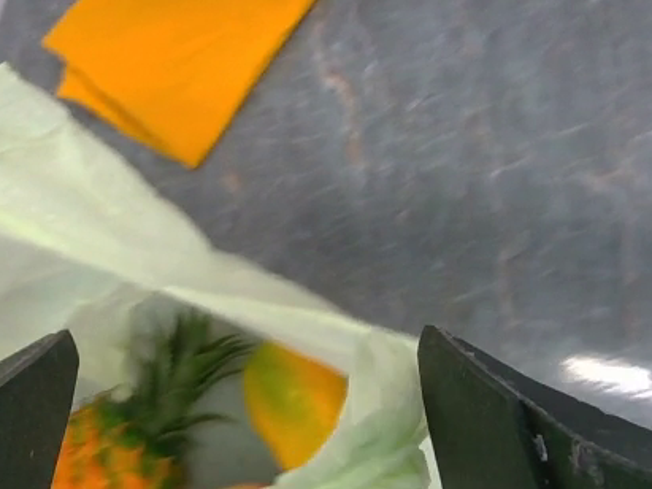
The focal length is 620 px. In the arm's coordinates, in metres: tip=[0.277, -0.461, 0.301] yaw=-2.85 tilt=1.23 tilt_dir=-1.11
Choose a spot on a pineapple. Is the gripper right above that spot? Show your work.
Pineapple: pixel (110, 462)
Going straight down, the gripper lands at: (446, 419)
Offset right in the picture ≈ -0.220 m
Offset up in the picture ≈ -0.024 m
Picture right, in the arm's axes = (cos(yaw), sin(yaw)) = (cos(-2.85), sin(-2.85)) = (-0.958, -0.287)
Picture up, in the arm's axes = (-sin(yaw), cos(yaw)) = (0.287, -0.958)
Move = offset right × picture right + offset up × picture up = -0.220 × (-0.958, -0.287) + (-0.024) × (0.287, -0.958) = (0.204, 0.086) m
New position = tip + move = (0.277, -0.461) + (0.204, 0.086) = (0.481, -0.375) m
Distance to move = √(0.204² + 0.086²) = 0.221 m
Lined up (within 0.02 m)? 0.221 ≥ 0.02, so no
